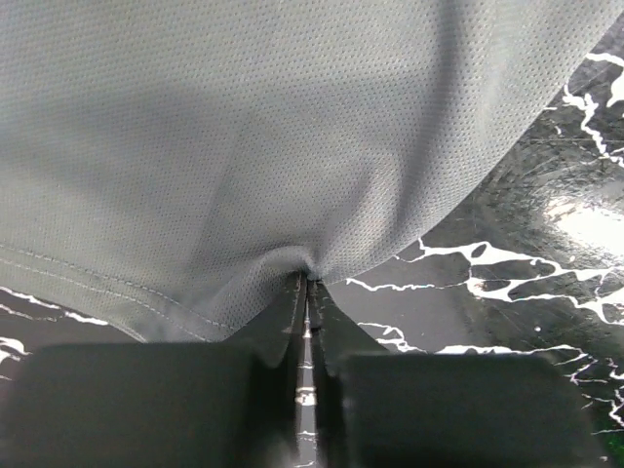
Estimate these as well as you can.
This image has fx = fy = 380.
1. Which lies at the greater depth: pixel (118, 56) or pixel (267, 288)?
pixel (267, 288)
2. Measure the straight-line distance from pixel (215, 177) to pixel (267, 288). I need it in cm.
4.6 centimeters
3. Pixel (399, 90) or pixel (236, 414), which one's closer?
pixel (236, 414)
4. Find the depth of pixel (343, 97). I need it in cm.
10.9 centimeters
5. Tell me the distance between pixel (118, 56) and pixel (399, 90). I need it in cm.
7.8 centimeters
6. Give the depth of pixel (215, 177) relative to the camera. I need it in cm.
12.4 centimeters
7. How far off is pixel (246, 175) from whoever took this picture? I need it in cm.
12.3 centimeters
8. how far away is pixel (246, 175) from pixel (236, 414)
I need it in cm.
9.6 centimeters
